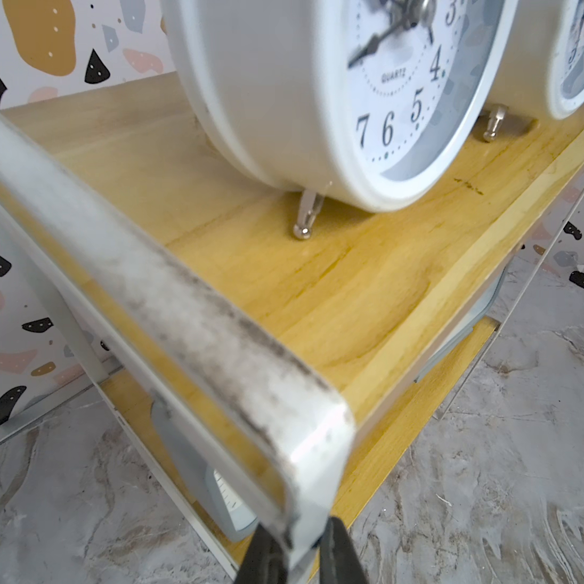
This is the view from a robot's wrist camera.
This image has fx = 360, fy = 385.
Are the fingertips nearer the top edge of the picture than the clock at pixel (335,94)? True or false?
false
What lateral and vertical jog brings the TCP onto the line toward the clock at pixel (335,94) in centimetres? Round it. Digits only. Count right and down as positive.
(1, -9)
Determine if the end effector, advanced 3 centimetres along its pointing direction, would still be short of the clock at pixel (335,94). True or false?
false
